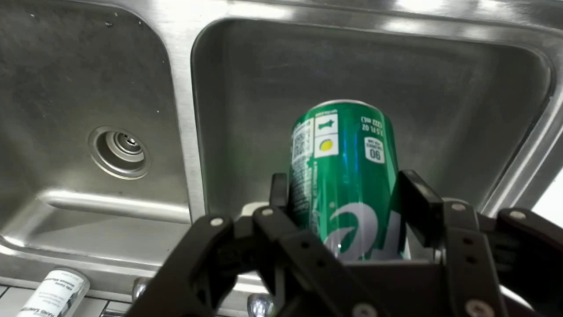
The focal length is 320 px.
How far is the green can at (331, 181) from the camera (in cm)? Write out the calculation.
Actual size ≈ 5.0 cm
Endpoints: (289, 183), (397, 178)
Apparent size = √((397 - 289)² + (183 - 178)²) = 108 px
Depth = focal length · actual size / apparent size = 320 · 5.0 / 108 = 14.8 cm
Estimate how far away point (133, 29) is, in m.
0.44
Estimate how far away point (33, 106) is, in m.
0.53
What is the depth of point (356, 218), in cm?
13.2
